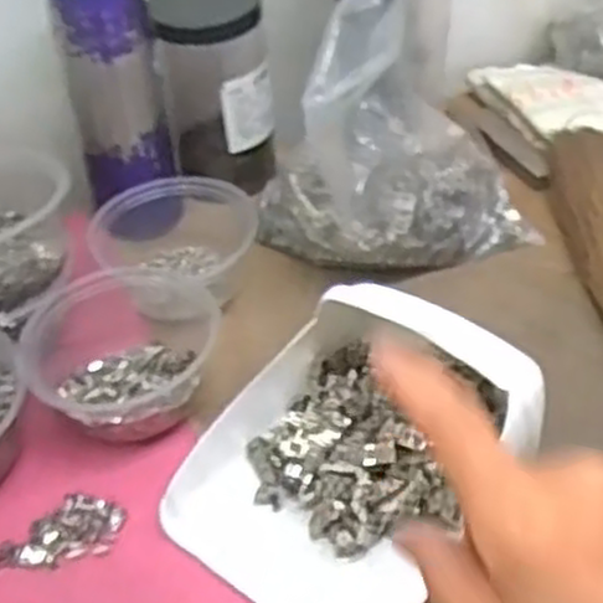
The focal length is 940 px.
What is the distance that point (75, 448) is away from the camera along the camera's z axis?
55.6 cm

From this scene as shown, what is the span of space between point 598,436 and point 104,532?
0.29 m

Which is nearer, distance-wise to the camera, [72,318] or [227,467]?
[227,467]

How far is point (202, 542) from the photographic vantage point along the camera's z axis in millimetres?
505

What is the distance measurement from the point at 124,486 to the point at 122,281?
0.472 feet

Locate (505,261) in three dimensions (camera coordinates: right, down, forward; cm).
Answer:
(14.8, -2.9, 67.7)

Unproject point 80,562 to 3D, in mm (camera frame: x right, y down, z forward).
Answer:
(-116, 137, 501)

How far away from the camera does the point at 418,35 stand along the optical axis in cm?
69.4

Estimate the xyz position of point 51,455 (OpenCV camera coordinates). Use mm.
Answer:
(-145, 90, 554)

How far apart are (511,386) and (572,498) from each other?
22.4 centimetres

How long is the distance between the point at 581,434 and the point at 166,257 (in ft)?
1.04

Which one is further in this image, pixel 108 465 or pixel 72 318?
pixel 72 318

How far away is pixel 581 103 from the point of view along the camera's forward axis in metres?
0.78

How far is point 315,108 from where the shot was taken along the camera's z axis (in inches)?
22.35

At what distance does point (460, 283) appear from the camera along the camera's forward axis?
0.65m

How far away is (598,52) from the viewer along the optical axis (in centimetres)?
83.2

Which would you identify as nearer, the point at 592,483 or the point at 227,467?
the point at 592,483

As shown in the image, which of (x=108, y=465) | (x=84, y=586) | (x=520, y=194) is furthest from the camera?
(x=520, y=194)

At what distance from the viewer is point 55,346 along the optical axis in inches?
24.00

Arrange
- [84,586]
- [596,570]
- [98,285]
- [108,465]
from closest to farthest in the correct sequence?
[596,570] < [84,586] < [108,465] < [98,285]

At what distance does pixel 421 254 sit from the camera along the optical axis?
0.65m

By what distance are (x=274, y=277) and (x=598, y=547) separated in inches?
17.33

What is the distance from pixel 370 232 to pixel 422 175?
0.06m
